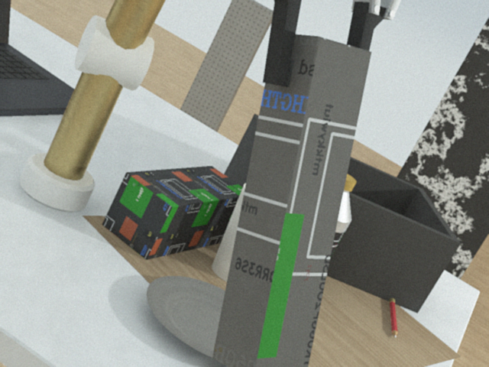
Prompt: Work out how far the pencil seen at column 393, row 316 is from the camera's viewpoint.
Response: Maybe 1164 mm.

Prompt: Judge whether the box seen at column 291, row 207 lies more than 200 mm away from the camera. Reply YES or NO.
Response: YES

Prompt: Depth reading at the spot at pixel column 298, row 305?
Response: About 506 mm.

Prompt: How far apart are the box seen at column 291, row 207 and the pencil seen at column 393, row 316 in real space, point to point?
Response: Around 718 mm.

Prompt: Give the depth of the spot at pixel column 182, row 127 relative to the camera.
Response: Approximately 1518 mm.

